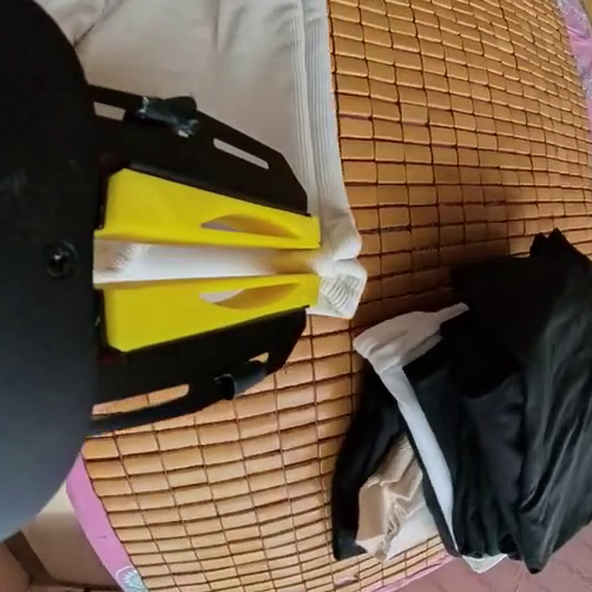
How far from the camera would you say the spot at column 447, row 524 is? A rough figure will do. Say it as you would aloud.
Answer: twenty-eight centimetres
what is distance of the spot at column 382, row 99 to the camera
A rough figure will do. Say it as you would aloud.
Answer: twenty-eight centimetres
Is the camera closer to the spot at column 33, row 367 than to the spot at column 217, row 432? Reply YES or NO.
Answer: YES
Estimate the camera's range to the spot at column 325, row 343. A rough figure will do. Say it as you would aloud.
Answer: twenty-nine centimetres
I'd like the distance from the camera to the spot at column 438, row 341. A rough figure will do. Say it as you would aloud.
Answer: twenty-seven centimetres
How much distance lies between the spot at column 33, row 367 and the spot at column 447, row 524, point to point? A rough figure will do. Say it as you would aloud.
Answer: thirty-nine centimetres
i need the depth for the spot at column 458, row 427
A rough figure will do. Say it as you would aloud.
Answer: twenty-five centimetres
